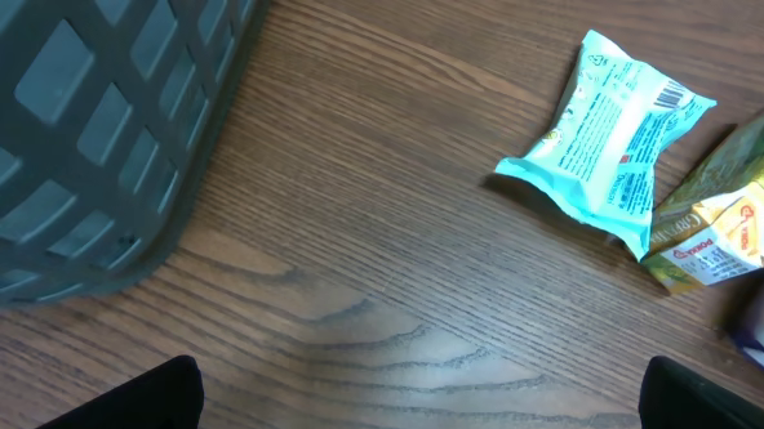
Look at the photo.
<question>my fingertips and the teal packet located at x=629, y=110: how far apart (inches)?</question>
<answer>My estimate: 8 inches.</answer>
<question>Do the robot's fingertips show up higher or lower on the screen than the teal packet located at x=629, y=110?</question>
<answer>In the photo, the robot's fingertips appear lower than the teal packet located at x=629, y=110.</answer>
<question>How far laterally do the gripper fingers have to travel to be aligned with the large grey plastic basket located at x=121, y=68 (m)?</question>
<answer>It comes to 0.08 meters left.</answer>
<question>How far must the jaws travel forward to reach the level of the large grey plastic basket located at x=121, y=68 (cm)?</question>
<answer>Estimated 6 centimeters.</answer>
